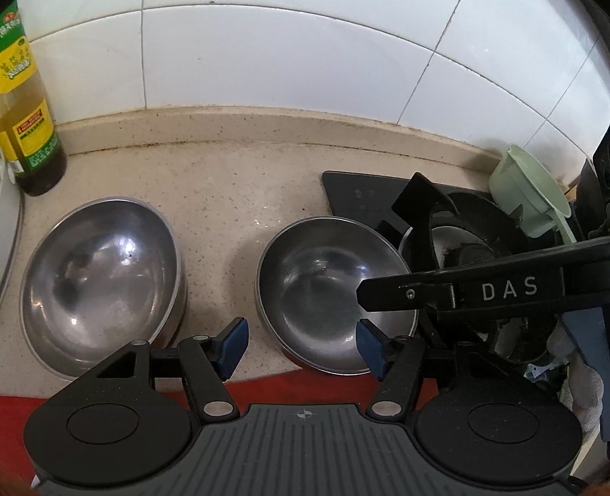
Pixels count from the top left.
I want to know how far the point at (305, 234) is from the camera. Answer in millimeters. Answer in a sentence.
From the viewpoint of this photo, the point at (305, 234) is 185 millimeters away.
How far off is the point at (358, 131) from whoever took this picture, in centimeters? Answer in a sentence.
The camera is separated from the point at (358, 131) by 34.2 centimeters.
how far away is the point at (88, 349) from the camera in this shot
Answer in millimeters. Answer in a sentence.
The estimated depth of the point at (88, 349) from the camera is 152 millimeters.
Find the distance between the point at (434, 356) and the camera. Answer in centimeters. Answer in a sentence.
The camera sees the point at (434, 356) at a depth of 9.0 centimeters.
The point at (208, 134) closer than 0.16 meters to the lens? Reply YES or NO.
NO
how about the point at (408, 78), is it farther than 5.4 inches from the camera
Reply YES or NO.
YES
